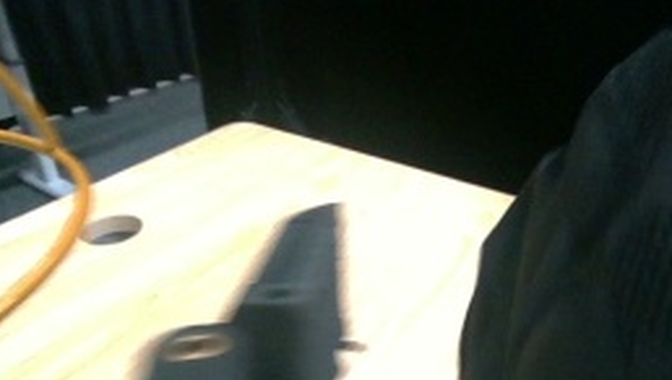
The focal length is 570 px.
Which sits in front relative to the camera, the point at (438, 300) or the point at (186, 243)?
Between the point at (186, 243) and the point at (438, 300), the nearer to the camera turns out to be the point at (438, 300).
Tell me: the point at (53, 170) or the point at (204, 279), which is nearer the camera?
Looking at the point at (53, 170) and the point at (204, 279), the camera sits closer to the point at (204, 279).
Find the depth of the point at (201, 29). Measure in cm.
From the look of it, the point at (201, 29) is 148 cm from the camera.
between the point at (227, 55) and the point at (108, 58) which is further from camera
Between the point at (108, 58) and the point at (227, 55), the one that lies farther from the camera is the point at (108, 58).
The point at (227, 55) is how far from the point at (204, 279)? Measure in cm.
The point at (227, 55) lies at a distance from the point at (204, 279) of about 114 cm.
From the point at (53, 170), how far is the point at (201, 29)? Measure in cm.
The real-world distance between the point at (53, 170) and the point at (201, 29) is approximately 69 cm.
